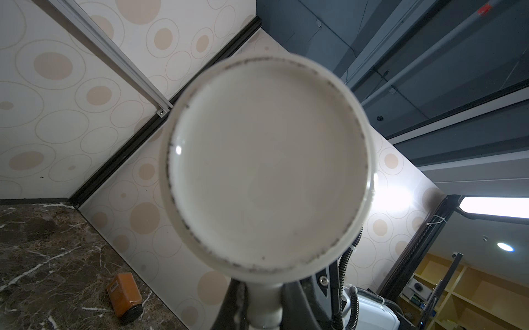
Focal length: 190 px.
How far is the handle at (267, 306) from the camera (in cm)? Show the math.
Actual span: about 1.2 cm
Endpoints: (248, 306), (281, 306)
Span in pixels = 281 - 248 = 33 px
Depth = focal length * actual span / span in pixels = 190 * 1.2 / 33 = 6.9 cm
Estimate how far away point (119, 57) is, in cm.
42.9
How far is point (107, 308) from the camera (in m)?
0.43
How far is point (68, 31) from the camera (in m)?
0.36
